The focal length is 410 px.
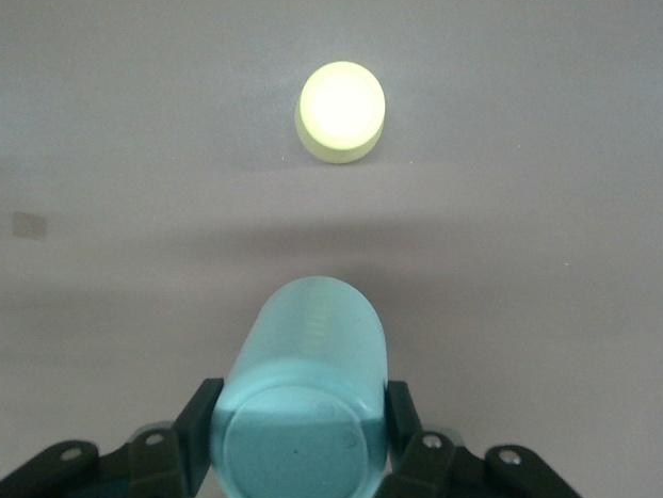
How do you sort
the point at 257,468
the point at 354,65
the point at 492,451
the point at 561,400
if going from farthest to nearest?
the point at 561,400 > the point at 354,65 > the point at 257,468 > the point at 492,451

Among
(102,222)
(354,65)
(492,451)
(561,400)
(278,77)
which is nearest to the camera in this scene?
(492,451)

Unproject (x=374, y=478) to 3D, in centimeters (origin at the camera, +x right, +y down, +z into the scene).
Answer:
(1.4, 7.4, 13.2)

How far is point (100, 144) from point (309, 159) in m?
0.181

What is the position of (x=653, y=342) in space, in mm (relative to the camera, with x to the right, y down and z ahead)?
(311, 91, 391)

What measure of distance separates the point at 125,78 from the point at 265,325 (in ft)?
0.938

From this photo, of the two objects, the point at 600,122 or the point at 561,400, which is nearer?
the point at 600,122

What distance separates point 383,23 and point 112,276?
326mm

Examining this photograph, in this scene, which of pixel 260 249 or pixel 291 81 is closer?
pixel 291 81

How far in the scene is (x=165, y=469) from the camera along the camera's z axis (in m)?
0.100

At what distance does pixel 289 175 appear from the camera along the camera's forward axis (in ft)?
1.184

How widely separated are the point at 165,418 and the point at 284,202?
25.1cm

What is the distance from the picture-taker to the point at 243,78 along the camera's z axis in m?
0.344

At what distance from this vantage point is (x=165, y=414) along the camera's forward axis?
1.351ft

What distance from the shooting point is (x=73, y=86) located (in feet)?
1.137

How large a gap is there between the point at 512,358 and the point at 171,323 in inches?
12.96

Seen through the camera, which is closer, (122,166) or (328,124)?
(328,124)

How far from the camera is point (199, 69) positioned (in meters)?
0.343

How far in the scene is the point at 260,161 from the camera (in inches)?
14.12

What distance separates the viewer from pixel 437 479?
96 millimetres

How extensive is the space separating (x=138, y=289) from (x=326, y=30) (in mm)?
283

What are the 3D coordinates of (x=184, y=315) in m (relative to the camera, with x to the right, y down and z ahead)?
(-0.138, 0.062, 0.389)

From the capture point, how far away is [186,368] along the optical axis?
1.315ft
